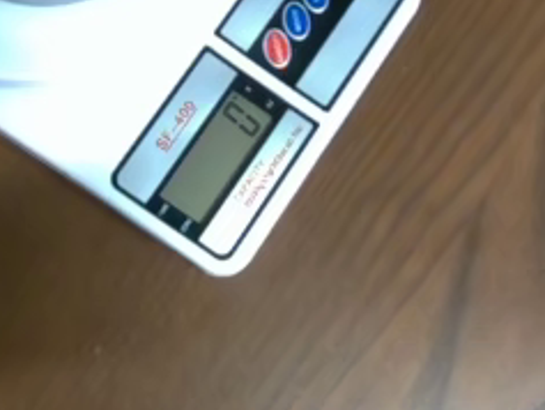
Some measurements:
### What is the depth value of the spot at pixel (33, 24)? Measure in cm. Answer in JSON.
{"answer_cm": 27.6}

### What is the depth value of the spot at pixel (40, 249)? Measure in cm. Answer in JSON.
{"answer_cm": 29.6}

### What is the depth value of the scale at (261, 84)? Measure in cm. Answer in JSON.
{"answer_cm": 30.0}

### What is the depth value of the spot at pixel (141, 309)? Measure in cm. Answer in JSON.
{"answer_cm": 29.4}

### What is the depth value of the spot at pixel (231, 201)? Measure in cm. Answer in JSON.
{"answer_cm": 29.0}

